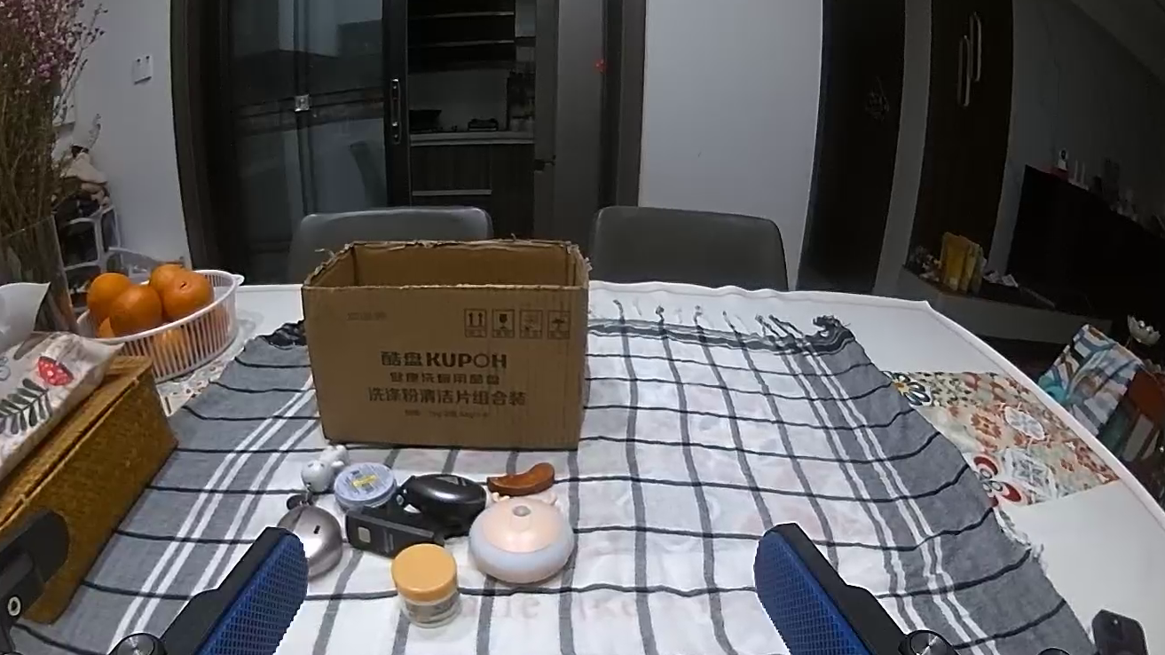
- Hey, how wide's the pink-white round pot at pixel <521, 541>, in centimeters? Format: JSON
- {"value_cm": 7}
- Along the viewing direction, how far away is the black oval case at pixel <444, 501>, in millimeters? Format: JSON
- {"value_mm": 370}
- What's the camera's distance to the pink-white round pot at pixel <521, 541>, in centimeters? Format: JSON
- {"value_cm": 34}
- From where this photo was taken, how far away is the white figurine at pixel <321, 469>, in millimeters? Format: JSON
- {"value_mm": 409}
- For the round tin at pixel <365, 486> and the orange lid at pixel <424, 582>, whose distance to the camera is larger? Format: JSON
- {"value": "round tin"}
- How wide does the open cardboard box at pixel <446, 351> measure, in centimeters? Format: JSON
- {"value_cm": 23}
